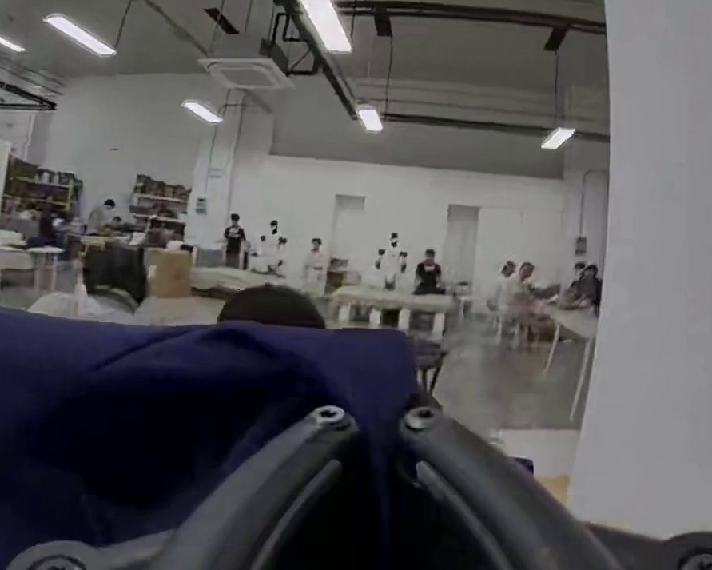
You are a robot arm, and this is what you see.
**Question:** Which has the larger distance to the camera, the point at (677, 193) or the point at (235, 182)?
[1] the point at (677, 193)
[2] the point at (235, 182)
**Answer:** [2] the point at (235, 182)

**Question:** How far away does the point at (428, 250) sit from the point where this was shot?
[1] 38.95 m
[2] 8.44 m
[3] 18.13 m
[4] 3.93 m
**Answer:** [2] 8.44 m

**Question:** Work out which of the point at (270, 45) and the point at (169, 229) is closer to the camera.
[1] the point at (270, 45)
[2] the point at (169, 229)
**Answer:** [1] the point at (270, 45)

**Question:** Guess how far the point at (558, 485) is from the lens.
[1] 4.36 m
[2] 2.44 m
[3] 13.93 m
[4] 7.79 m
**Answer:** [2] 2.44 m

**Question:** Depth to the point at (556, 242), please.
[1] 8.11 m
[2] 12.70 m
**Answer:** [1] 8.11 m

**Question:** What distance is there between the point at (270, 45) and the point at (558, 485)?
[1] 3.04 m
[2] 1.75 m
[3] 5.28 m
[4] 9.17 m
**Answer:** [3] 5.28 m

